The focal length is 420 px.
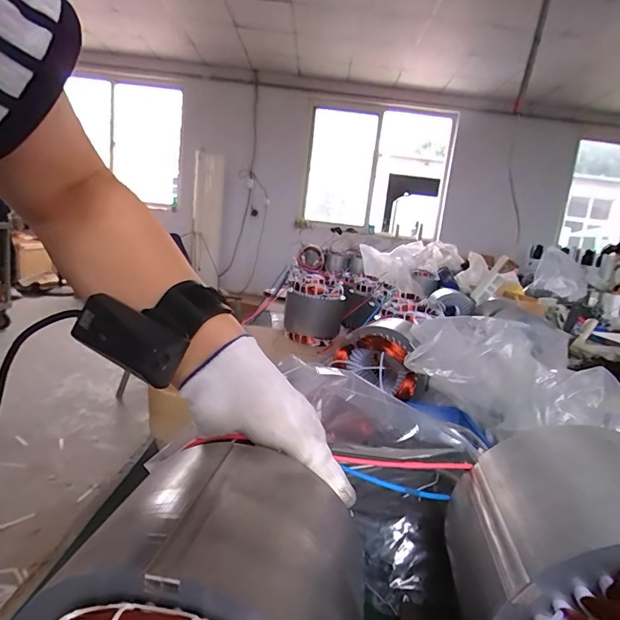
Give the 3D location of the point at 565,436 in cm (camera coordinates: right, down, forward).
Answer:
(16.6, 8.3, 27.1)

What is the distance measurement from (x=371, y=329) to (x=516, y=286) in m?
1.581

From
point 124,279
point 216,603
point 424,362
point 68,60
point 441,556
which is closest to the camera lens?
point 216,603

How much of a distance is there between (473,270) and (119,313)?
7.519 ft

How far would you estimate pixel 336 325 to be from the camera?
46.20 inches

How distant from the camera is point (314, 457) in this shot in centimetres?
25.7

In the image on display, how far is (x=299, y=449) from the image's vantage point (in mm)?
255

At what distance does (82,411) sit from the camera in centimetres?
241.8

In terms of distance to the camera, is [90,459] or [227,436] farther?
[90,459]

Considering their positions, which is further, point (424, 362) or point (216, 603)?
point (424, 362)

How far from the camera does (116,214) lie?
312mm

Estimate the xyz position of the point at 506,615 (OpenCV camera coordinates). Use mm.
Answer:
(93, 144, 196)

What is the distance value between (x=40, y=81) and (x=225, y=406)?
20.5 centimetres

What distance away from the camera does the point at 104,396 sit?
2.614 m

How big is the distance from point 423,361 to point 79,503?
65.83 inches

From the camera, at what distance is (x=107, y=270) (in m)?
0.286

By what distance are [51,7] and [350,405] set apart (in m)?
0.439

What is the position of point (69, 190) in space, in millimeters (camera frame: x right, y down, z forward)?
(-172, -86, 298)

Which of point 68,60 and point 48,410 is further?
point 48,410

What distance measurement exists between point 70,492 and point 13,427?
0.640m

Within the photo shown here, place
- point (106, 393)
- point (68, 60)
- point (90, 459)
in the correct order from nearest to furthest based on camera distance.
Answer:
point (68, 60)
point (90, 459)
point (106, 393)

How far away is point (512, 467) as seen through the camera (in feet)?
1.001

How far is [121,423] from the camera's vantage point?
228.8 centimetres
